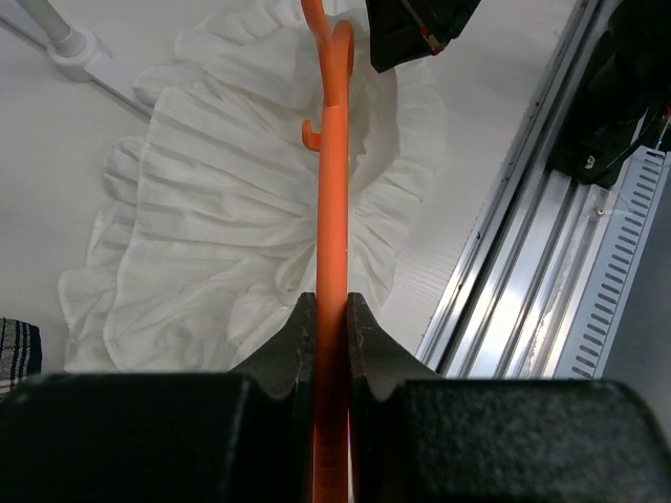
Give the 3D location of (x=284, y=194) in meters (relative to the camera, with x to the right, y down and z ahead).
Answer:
(-0.053, -0.058, 0.395)

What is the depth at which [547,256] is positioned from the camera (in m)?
0.412

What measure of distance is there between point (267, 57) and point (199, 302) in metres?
0.273

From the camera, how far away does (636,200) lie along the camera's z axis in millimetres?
427

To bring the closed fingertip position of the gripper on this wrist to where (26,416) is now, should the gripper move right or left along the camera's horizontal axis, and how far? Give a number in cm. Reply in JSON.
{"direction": "left", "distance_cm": 2.3}

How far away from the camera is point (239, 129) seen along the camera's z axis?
1.299 ft

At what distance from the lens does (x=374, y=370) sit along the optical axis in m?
0.081

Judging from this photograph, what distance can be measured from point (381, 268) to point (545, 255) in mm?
168

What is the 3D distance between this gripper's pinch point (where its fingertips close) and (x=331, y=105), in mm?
80

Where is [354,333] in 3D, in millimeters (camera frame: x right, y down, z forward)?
(4, 20, 105)

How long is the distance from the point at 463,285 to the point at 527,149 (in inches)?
6.93

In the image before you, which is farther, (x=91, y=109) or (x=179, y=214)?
(x=91, y=109)

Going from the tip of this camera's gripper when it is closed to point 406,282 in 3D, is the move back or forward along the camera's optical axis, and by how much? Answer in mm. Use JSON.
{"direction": "forward", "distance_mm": 258}

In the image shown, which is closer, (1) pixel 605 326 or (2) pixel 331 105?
(2) pixel 331 105

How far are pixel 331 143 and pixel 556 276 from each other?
1.102 ft

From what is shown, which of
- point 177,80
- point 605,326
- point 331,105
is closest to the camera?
point 331,105

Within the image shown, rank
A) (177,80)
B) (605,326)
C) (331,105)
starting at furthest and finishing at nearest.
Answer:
(177,80)
(605,326)
(331,105)

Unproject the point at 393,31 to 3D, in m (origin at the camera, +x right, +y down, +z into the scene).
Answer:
(0.039, -0.161, 0.294)

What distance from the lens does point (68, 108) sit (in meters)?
0.471

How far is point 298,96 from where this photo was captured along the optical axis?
415 millimetres

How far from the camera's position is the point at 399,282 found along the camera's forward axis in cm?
40.7

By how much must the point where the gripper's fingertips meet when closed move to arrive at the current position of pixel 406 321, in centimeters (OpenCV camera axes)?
(6.7, 4.6, 24.6)

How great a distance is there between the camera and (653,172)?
1.435 ft

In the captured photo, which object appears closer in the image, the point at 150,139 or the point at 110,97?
the point at 150,139

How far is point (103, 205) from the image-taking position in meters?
0.433

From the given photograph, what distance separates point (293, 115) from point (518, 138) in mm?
251

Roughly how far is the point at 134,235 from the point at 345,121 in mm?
329
